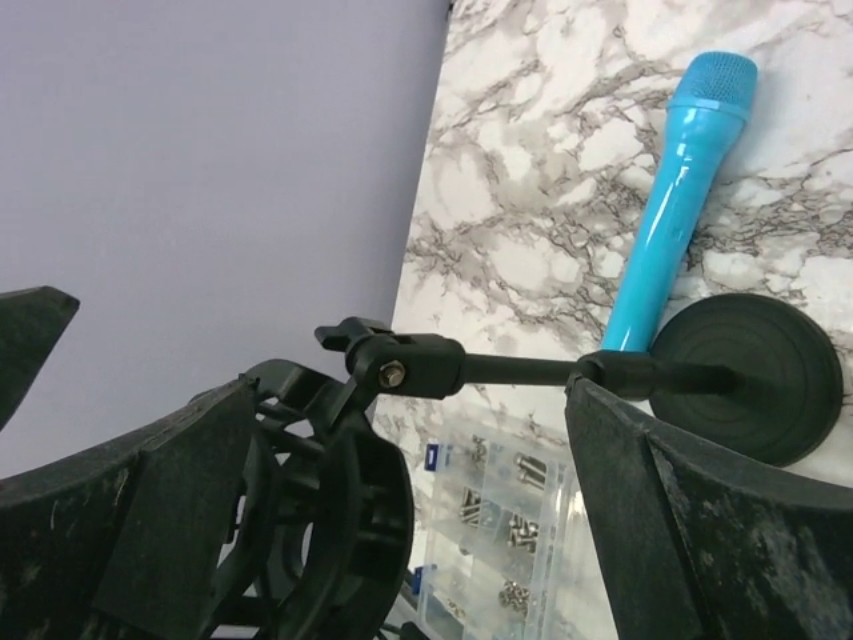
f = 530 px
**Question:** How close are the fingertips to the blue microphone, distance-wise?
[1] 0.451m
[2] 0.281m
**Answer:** [2]

